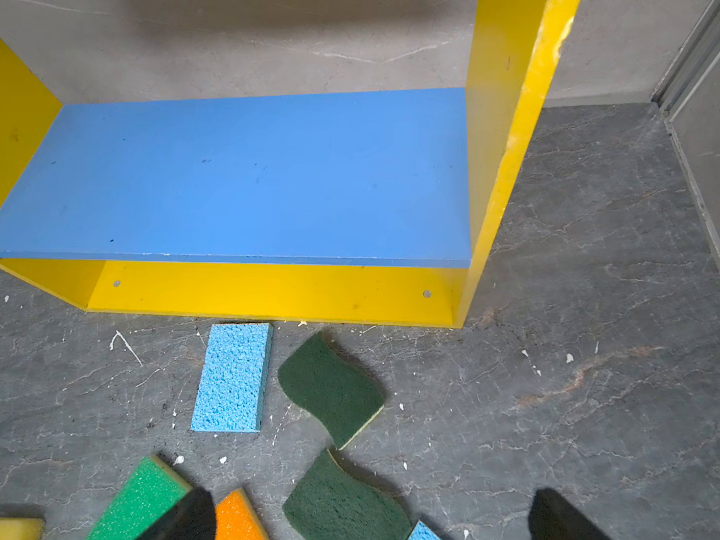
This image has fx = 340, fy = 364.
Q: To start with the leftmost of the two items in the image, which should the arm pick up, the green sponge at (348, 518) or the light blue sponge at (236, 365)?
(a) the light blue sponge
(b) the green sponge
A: (a) the light blue sponge
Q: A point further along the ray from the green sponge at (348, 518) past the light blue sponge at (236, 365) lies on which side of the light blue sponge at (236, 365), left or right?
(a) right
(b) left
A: (b) left
